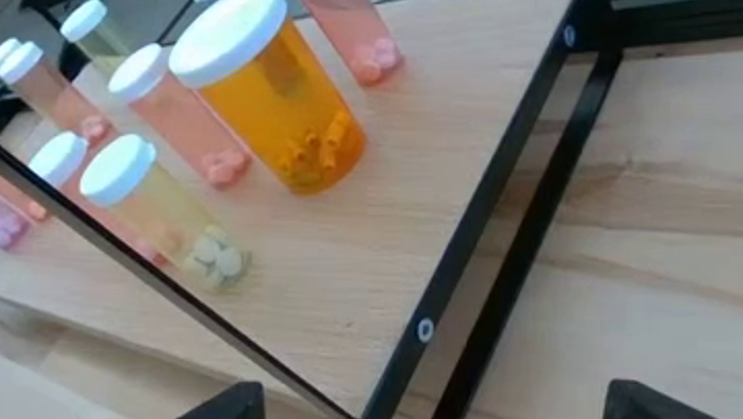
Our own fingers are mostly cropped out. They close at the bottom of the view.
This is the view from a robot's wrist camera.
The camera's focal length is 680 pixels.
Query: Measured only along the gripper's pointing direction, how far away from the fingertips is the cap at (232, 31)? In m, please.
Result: In the pointing direction, the distance still to close between the jaws and the cap at (232, 31) is 0.115 metres.
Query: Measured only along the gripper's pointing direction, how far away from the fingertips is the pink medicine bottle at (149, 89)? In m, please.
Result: In the pointing direction, the distance still to close between the jaws and the pink medicine bottle at (149, 89) is 0.149 metres.
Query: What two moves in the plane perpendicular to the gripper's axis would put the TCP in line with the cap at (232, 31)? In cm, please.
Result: The sideways and vertical offset from the gripper's axis to the cap at (232, 31) is 4.9 centimetres to the left and 5.7 centimetres up.
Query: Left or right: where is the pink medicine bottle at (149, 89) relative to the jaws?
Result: Relative to the end effector, the pink medicine bottle at (149, 89) falls on the left.
